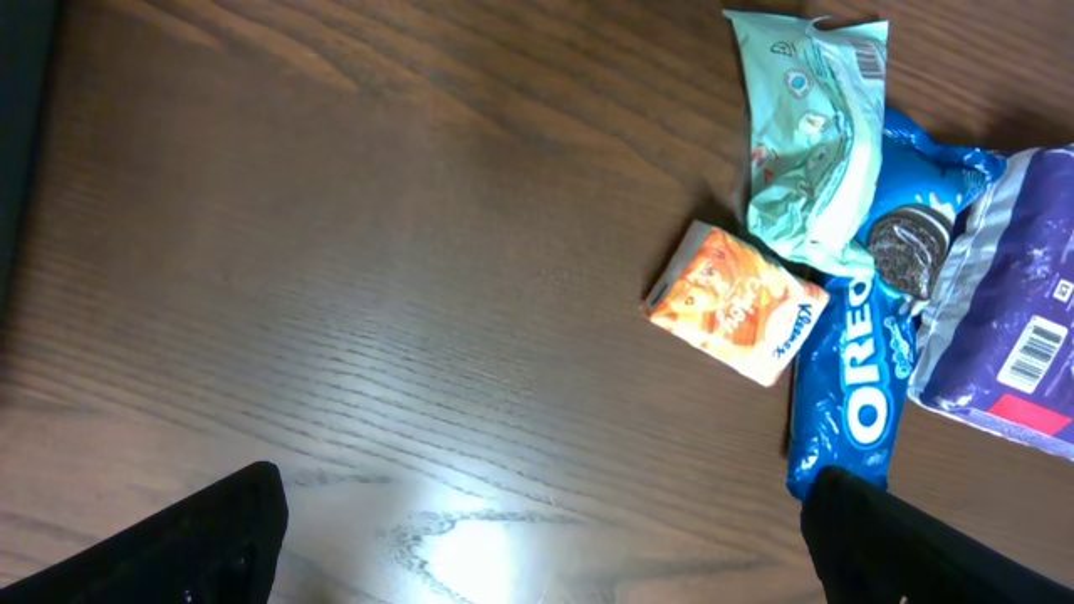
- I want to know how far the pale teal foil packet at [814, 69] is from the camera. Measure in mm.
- about 224 millimetres
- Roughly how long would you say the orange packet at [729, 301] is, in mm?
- about 72 millimetres
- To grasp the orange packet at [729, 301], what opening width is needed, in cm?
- about 5.1 centimetres
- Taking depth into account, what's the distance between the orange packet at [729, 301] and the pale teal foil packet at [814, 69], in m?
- about 0.103 metres
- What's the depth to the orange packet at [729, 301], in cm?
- about 25.1 centimetres
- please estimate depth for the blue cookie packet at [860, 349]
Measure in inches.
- about 10.4 inches
